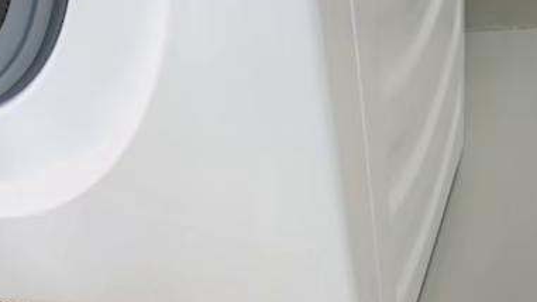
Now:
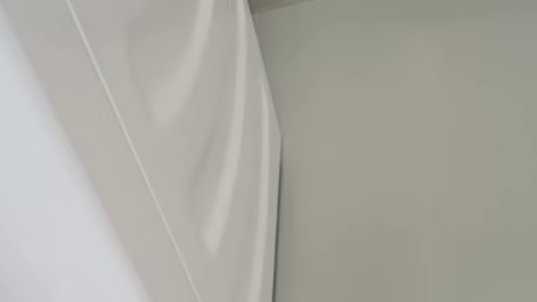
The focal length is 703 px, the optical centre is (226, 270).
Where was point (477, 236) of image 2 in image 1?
out of view
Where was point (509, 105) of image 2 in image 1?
out of view
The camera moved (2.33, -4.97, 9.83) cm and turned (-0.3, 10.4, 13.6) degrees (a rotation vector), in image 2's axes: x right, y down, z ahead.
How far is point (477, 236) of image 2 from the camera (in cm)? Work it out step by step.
Match in image 1: out of view, so can't triangulate
Estimated depth ≈ 59.0 cm
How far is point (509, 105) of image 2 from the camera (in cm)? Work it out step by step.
Match in image 1: out of view, so can't triangulate
Estimated depth ≈ 69.9 cm
